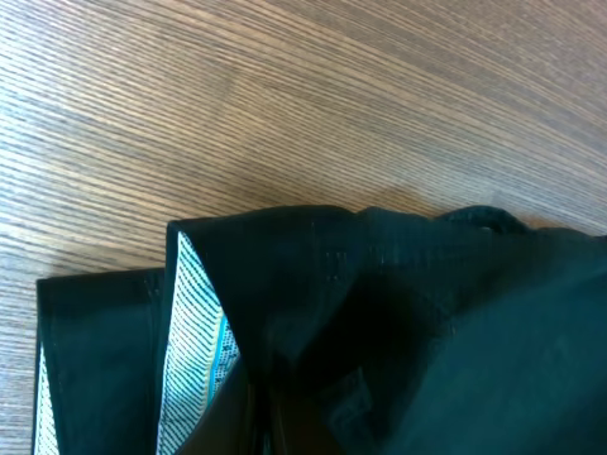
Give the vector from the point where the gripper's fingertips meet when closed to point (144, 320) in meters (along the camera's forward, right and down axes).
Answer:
(0.055, -0.050, 0.001)

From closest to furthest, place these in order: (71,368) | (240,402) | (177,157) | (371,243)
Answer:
(240,402) < (71,368) < (177,157) < (371,243)

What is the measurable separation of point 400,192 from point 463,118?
2.23 inches

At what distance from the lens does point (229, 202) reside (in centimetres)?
18.2

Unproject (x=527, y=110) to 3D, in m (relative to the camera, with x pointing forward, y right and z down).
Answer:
(0.251, 0.130, -0.068)

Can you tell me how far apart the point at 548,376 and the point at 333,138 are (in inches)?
8.16

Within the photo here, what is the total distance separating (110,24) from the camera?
154mm

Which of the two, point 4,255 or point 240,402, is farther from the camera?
point 4,255

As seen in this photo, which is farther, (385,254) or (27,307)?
(385,254)

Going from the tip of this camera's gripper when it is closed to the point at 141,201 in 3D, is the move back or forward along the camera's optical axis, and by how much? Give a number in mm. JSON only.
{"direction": "forward", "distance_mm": 71}

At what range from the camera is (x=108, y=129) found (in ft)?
0.52

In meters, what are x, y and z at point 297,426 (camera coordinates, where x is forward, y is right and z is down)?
(0.062, -0.001, 0.030)

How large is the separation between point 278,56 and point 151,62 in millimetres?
56

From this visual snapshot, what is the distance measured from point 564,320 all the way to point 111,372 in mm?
265

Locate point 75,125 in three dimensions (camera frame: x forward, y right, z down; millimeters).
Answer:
(152, -89, -40)

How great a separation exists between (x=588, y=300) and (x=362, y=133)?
0.19 meters

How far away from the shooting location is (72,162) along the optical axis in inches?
6.04

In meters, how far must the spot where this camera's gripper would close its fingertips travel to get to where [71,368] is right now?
0.09

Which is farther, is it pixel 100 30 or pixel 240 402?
pixel 100 30

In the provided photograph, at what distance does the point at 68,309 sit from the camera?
141mm

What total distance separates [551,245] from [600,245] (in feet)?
0.16

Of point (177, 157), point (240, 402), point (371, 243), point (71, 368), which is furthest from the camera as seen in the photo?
point (371, 243)

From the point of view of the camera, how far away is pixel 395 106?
213mm

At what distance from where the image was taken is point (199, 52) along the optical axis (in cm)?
17.0

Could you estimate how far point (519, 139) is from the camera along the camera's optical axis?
9.88 inches

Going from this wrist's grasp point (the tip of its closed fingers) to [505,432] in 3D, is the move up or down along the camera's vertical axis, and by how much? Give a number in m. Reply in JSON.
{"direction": "down", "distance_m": 0.092}

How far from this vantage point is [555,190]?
0.27 metres
